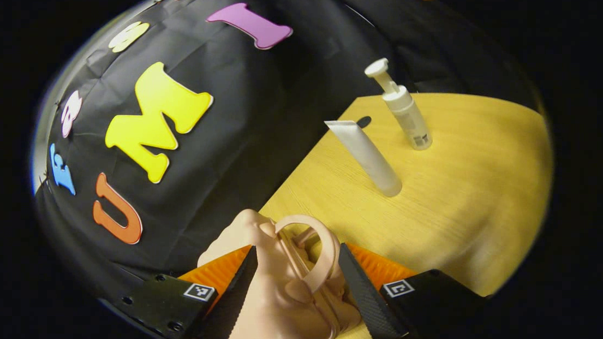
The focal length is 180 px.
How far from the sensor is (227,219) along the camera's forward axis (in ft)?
1.517

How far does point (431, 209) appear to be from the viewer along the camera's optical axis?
173mm

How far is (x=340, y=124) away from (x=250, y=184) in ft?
1.155

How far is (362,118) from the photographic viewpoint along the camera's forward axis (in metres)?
0.422

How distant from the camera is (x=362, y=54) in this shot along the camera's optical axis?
1.447 ft

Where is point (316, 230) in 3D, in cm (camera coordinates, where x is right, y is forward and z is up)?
(1.5, 16.8, -7.1)

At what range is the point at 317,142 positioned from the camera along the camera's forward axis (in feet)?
1.627

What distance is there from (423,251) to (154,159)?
0.597 metres

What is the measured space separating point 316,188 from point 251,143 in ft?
0.679

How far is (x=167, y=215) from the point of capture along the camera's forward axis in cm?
39.2

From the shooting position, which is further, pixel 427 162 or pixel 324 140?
pixel 324 140

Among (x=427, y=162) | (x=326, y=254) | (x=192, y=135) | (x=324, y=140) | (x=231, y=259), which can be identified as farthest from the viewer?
(x=324, y=140)

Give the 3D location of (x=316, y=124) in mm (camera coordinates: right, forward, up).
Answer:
(42, 476, 145)

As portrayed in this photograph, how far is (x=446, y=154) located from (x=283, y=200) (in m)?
0.389

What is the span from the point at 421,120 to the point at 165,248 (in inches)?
31.38

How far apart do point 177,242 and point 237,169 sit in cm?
36.9

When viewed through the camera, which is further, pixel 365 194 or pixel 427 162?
pixel 365 194

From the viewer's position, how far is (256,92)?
389 mm

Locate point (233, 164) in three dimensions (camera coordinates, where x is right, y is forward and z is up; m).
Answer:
(-0.177, 0.424, 0.015)

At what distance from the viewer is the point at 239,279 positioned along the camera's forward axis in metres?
0.082

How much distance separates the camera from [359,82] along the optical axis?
48.0 cm

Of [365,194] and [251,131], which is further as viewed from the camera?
[251,131]

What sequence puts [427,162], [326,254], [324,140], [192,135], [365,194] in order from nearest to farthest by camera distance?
1. [326,254]
2. [427,162]
3. [365,194]
4. [192,135]
5. [324,140]
